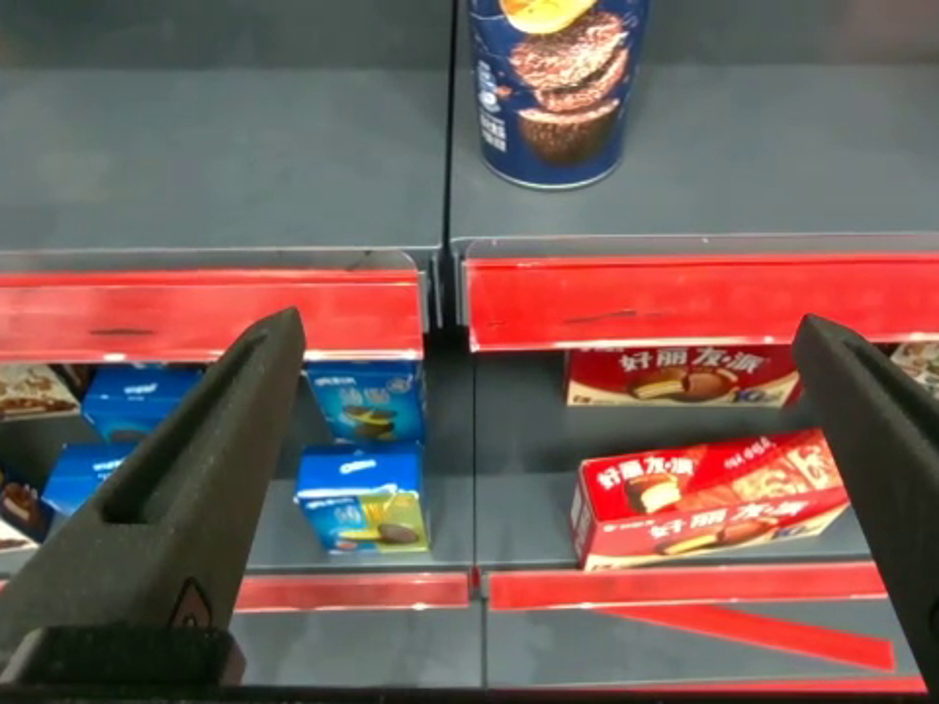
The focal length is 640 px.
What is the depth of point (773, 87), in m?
0.32
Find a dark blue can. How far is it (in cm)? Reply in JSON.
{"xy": [558, 87], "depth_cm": 24.2}
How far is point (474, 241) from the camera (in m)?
0.27
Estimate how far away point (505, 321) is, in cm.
27.0
